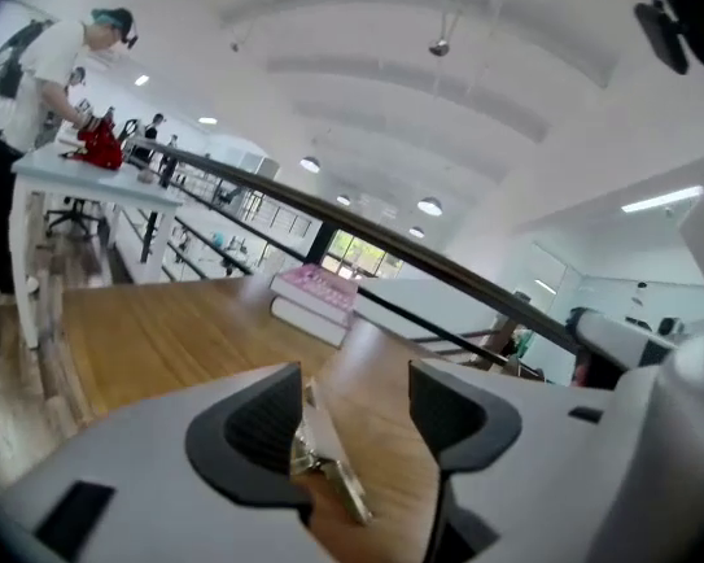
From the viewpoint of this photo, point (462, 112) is 227.3 cm away.
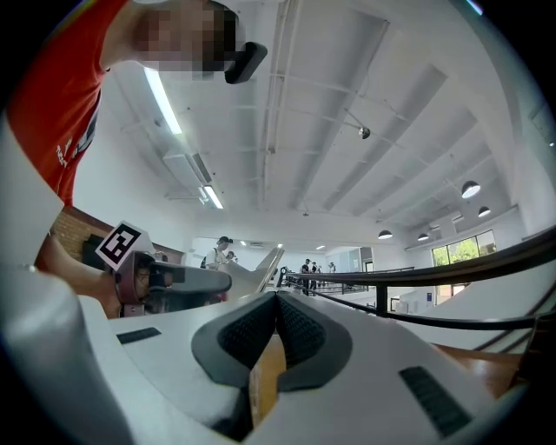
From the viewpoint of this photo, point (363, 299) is 436.9 cm away.
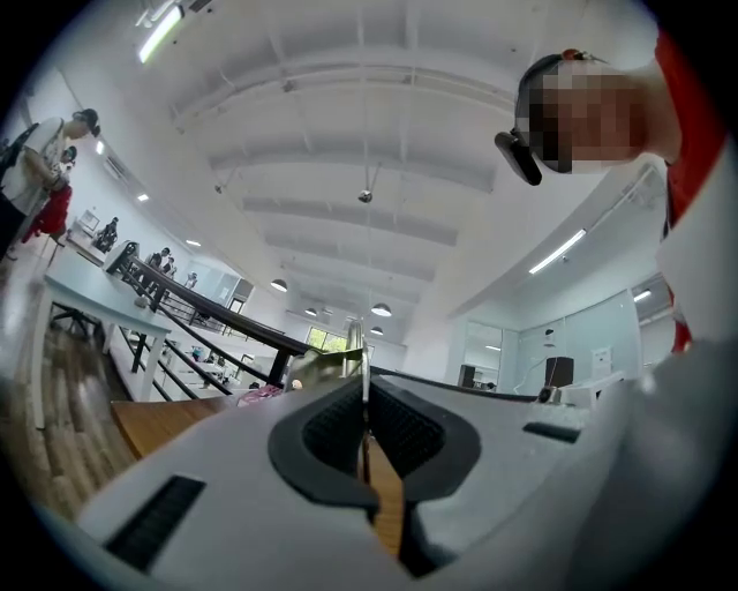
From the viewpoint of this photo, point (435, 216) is 297.6 cm away.
